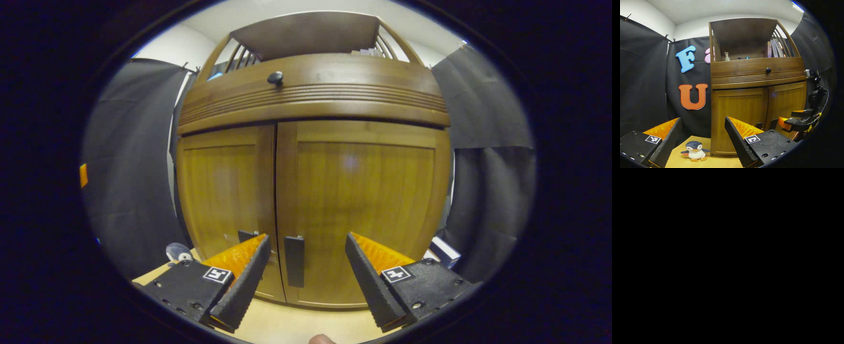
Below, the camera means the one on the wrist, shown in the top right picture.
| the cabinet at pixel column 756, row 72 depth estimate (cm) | 40 |
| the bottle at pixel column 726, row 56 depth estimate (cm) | 77 |
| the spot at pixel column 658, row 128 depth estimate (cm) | 7 |
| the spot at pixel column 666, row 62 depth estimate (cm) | 74 |
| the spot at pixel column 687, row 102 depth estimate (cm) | 76 |
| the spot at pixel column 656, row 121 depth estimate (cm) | 51 |
